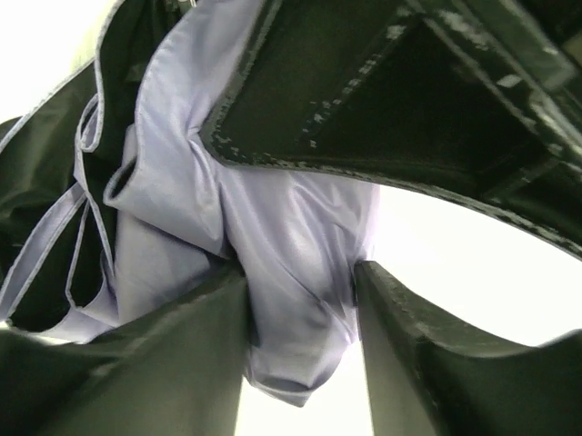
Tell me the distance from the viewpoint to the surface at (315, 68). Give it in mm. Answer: 86
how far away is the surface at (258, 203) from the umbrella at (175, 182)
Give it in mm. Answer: 24
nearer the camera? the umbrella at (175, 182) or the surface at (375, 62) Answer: surface at (375, 62)
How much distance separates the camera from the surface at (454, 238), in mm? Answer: 281
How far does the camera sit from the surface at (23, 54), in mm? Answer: 129
